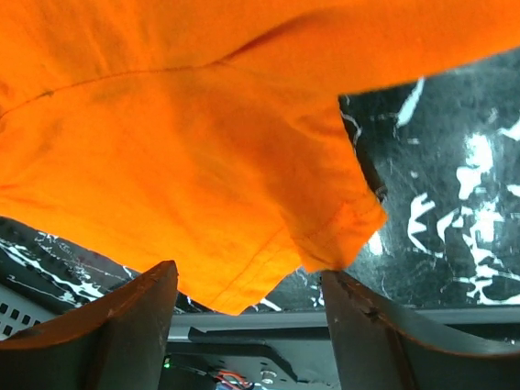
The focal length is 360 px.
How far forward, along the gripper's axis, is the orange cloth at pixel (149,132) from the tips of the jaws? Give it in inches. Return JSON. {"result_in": 1}
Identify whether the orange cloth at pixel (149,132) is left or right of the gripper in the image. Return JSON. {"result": "left"}
